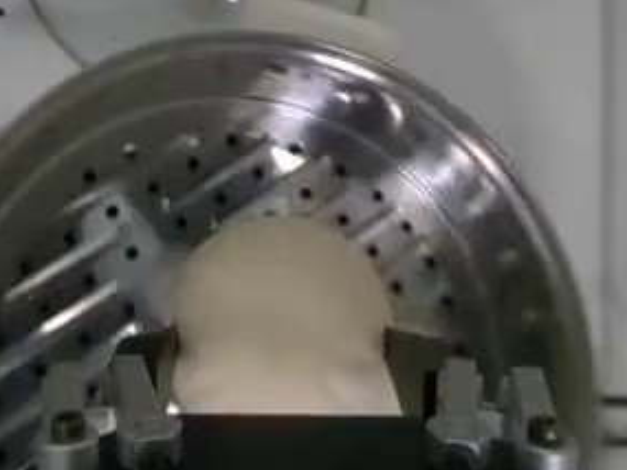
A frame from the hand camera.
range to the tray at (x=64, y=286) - 34.8 cm
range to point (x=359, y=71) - 34.1 cm
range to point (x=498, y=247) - 35.7 cm
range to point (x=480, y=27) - 61.7 cm
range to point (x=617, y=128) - 62.3 cm
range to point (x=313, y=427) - 16.3 cm
